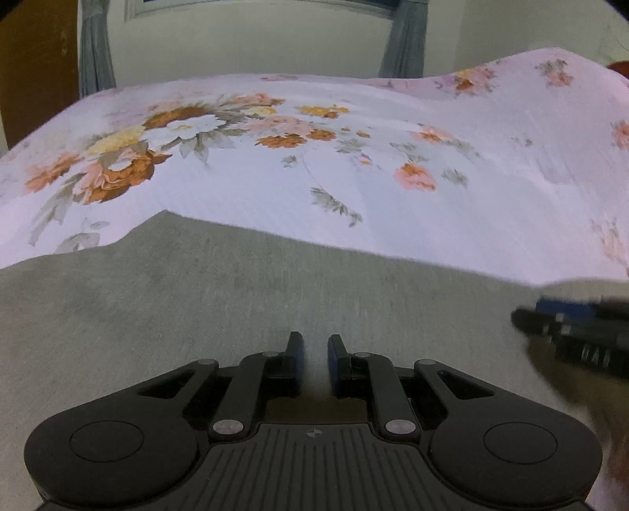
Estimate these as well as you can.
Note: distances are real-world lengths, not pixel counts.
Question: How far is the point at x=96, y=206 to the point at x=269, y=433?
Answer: It comes to 30 cm.

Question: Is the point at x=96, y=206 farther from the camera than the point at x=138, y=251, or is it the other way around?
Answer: The point at x=96, y=206.

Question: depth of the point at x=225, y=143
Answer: About 34 cm from the camera.

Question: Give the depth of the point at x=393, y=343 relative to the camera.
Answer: I'd estimate 16 cm.

